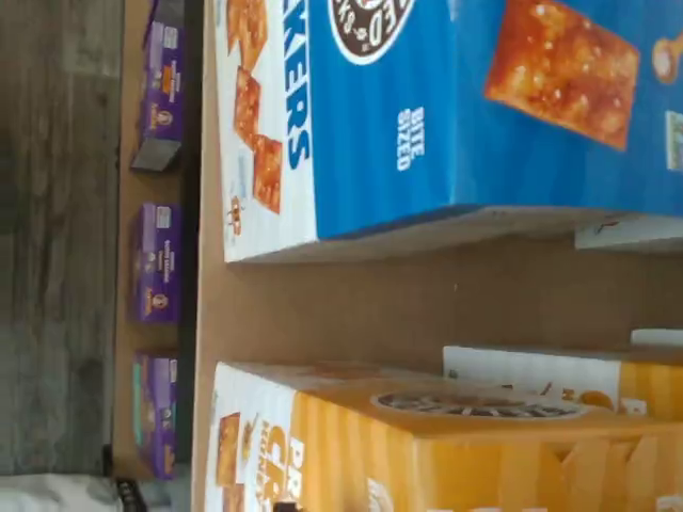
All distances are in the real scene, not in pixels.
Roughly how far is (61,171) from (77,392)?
1.081 ft

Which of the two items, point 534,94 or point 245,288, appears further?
point 245,288

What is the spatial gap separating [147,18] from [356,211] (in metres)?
0.92

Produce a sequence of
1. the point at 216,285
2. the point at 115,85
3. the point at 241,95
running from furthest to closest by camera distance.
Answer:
the point at 115,85 → the point at 216,285 → the point at 241,95

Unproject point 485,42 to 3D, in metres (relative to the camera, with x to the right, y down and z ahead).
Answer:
(0.027, -0.045, 0.128)

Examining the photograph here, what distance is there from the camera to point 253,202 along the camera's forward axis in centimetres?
26.4

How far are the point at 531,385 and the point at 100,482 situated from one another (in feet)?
2.64

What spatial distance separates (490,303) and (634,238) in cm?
8.7

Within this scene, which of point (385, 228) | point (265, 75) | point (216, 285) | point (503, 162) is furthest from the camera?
point (216, 285)

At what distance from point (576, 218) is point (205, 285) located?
206 mm

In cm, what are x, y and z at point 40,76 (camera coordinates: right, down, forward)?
(-46.4, -28.6, 96.8)

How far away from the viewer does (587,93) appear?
132 mm

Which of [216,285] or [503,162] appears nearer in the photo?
[503,162]

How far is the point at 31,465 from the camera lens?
0.93 metres

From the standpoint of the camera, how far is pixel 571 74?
0.430ft

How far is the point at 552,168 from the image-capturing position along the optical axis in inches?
5.06

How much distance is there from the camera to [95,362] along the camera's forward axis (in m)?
0.97

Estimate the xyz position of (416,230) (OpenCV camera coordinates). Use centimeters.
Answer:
(1.8, -1.0, 17.6)

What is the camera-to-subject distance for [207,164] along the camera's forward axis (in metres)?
0.32

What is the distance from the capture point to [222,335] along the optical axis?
12.45 inches

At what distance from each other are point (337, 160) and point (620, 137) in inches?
2.97

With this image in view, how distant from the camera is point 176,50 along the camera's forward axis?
771 millimetres

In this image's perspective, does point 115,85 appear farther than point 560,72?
Yes
